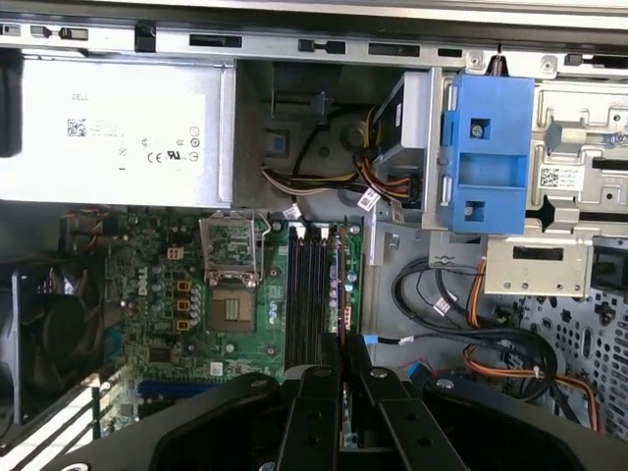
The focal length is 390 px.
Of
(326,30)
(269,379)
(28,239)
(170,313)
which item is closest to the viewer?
(269,379)

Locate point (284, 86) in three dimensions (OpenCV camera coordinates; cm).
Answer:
(-1.7, -8.3, 20.9)

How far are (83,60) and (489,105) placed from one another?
21.6 centimetres

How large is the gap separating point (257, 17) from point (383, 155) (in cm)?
12.1

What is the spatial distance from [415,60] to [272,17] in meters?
0.076

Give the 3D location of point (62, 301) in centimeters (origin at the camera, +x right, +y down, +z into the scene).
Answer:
(-17.2, 4.2, 26.1)

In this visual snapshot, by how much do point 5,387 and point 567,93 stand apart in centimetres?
36.1

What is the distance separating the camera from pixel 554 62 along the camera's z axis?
20.3cm

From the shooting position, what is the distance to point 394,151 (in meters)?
0.231

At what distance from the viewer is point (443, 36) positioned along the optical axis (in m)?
0.194

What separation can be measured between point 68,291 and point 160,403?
0.156m

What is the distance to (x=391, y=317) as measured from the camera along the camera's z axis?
380mm

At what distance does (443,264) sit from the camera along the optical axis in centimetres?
31.8

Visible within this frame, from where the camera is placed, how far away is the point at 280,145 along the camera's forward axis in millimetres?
360

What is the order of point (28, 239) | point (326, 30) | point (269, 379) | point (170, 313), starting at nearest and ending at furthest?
point (269, 379), point (326, 30), point (28, 239), point (170, 313)

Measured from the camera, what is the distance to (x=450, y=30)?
19.2cm

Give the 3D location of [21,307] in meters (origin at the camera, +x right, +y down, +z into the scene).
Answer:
(-0.167, 0.038, 0.218)

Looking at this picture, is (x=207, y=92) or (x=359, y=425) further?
(x=207, y=92)

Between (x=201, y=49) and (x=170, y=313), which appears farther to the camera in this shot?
(x=170, y=313)

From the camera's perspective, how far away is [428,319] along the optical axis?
0.379 metres

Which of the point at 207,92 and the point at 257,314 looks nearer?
the point at 207,92

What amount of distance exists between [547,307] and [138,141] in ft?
1.068

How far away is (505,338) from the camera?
329 millimetres
